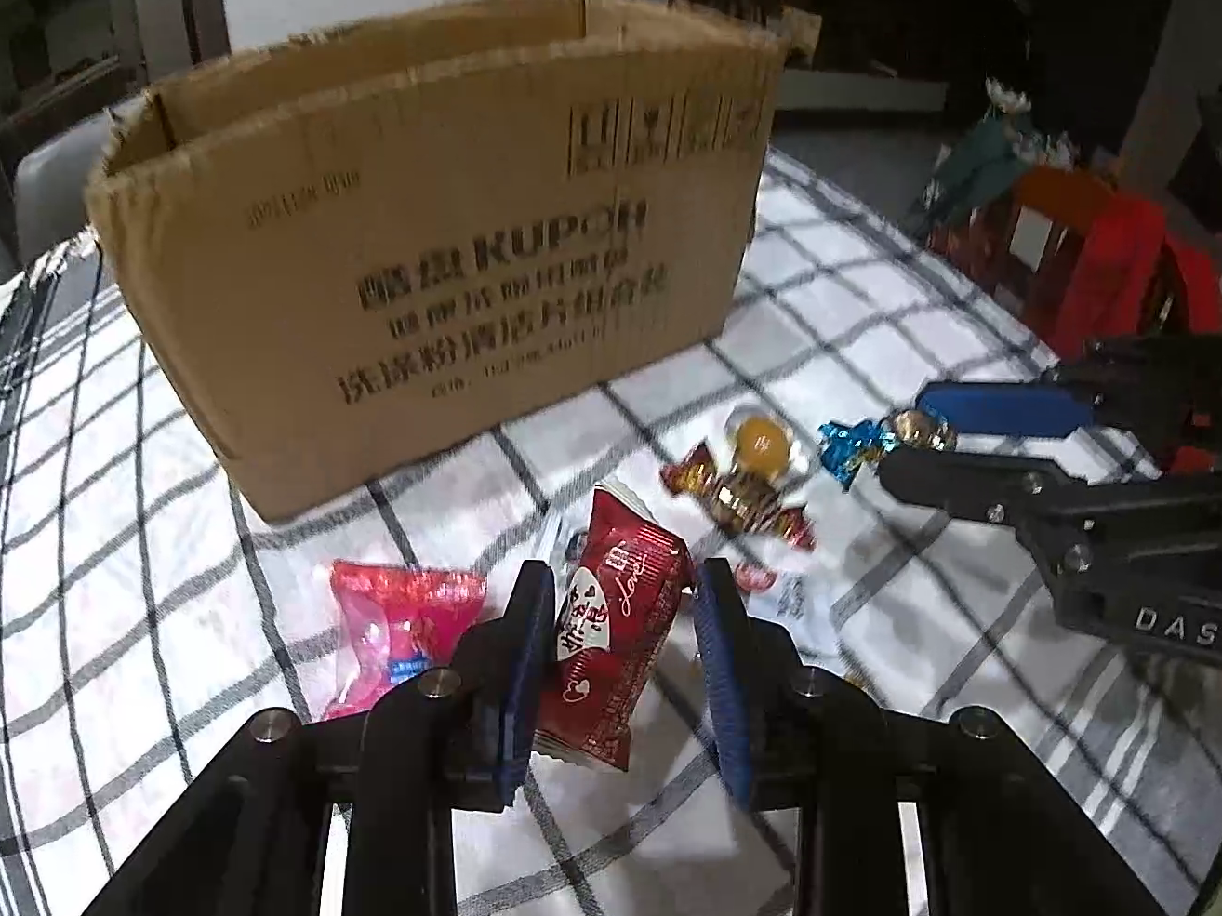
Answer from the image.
**Pretend the robot grabs the red snack packet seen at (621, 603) and brings it to the cardboard box seen at (374, 242). Does the gripper carry it left or right in the frame?**
Left.

**Relative to the photo, should the red snack packet be pushed down or up so it arrives at the cardboard box seen at (374, 242)?**
Up.

**In terms of width, is the red snack packet larger than 5 centimeters? Yes or no?**
No.

